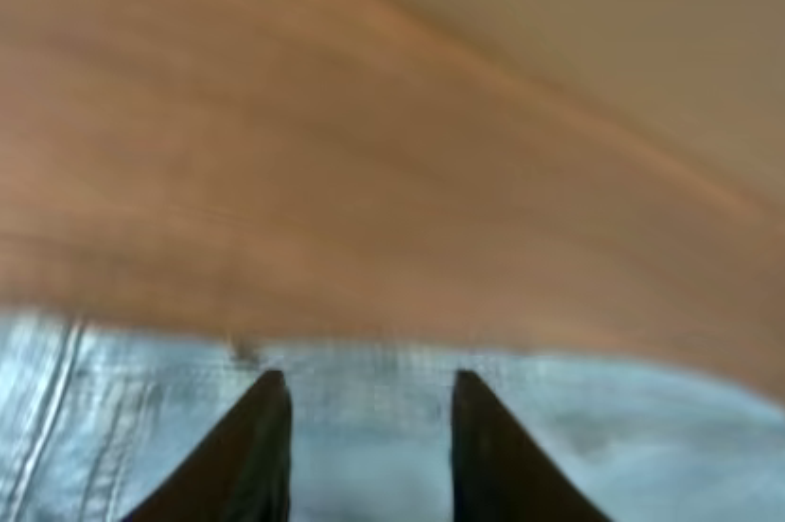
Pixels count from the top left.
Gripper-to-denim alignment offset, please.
Translate 111 mm to the left and 78 mm down.
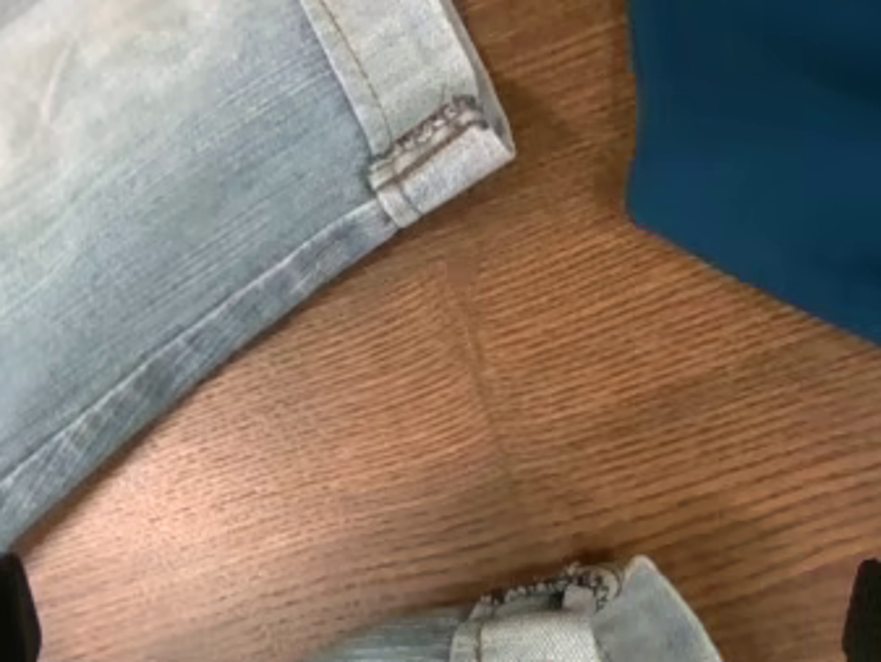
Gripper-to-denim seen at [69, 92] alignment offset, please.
Translate 120 mm to the left and 19 mm up.
